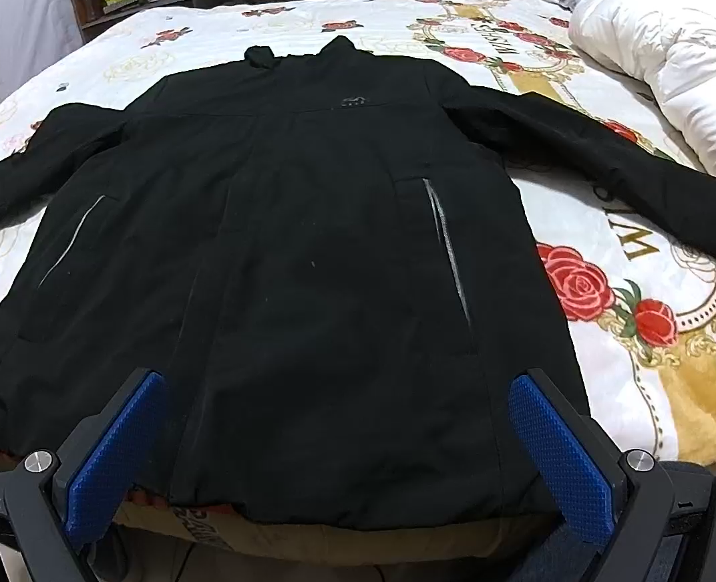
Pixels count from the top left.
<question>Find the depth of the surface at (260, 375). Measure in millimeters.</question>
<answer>234 millimeters or so.</answer>
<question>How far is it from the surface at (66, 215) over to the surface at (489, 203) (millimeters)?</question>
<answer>That's roughly 428 millimeters.</answer>
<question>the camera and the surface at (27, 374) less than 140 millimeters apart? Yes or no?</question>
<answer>No</answer>
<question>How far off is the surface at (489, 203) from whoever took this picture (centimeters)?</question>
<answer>34.3 centimeters.</answer>
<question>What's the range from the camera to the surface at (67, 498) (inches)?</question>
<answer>Estimated at 2.2 inches.</answer>
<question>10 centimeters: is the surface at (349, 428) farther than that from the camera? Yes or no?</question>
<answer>Yes</answer>
